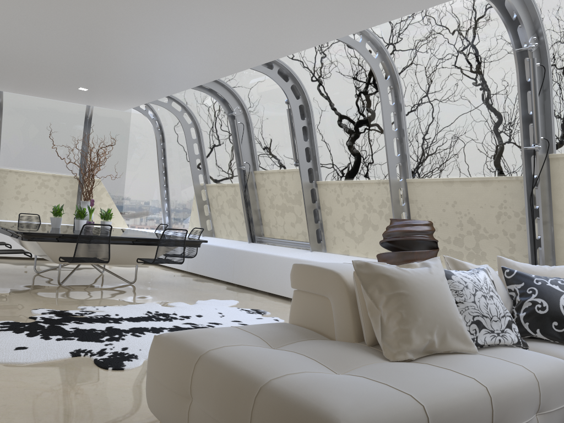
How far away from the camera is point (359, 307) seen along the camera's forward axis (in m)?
2.66

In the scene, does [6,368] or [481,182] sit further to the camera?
[481,182]

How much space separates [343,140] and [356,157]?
0.30 meters

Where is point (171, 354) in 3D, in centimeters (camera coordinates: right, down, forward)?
(-53, 69, 235)

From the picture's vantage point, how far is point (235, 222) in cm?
885

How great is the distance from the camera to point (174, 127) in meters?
9.89

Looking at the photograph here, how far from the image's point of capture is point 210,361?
7.03 ft

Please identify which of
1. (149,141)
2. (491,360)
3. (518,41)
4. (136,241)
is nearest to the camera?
(491,360)

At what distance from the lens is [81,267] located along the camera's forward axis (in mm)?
8880

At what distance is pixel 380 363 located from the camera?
2266 mm

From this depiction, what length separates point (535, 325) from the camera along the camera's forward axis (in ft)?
9.77

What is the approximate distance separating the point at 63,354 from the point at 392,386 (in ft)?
8.61

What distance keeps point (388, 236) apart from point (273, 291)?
9.19 ft

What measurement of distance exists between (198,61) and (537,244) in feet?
13.6

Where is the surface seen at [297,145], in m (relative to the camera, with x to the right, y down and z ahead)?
(0.21, -0.92, 6.77)

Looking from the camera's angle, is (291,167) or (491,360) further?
(291,167)

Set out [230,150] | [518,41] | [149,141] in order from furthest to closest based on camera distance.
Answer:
[149,141]
[230,150]
[518,41]

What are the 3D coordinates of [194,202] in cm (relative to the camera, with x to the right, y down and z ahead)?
(-178, -17, 987)

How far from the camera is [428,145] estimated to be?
5533 mm

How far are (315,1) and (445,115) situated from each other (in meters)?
2.12

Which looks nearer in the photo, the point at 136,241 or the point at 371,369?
the point at 371,369

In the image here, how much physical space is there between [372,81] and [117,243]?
12.4 feet

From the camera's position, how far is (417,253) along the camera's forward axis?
15.2 ft
